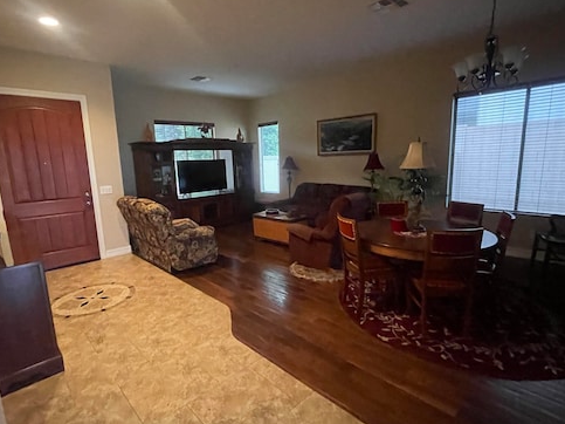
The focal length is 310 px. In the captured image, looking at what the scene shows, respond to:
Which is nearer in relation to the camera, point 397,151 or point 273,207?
point 397,151

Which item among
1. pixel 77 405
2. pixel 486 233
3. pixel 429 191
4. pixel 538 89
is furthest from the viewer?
pixel 429 191

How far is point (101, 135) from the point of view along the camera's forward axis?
436 cm

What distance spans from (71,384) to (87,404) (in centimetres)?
27

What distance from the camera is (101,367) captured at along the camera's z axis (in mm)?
2164

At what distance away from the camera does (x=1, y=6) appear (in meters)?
2.67

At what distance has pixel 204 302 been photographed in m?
3.08

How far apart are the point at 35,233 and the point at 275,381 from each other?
3.80 metres

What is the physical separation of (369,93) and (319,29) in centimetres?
196

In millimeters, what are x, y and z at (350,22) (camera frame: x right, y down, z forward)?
(737, -2057, 3336)

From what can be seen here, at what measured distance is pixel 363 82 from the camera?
17.1ft

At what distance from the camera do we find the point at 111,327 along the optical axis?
2.66m

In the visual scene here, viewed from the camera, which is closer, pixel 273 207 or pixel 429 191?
pixel 429 191

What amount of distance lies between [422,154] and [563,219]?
1703 mm

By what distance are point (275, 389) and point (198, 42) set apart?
12.4 feet

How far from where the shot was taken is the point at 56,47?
362 centimetres

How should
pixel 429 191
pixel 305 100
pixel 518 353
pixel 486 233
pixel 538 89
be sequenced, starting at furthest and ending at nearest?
pixel 305 100 → pixel 429 191 → pixel 538 89 → pixel 486 233 → pixel 518 353

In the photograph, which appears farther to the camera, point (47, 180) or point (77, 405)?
point (47, 180)

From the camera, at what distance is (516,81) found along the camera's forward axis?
3744 millimetres

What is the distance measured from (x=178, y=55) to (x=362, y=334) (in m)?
4.08

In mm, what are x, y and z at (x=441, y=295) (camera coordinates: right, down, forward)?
(1242, 652, 2409)

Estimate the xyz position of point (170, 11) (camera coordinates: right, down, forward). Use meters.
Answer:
(-1.08, -1.93, 2.91)

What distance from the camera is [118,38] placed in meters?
3.44
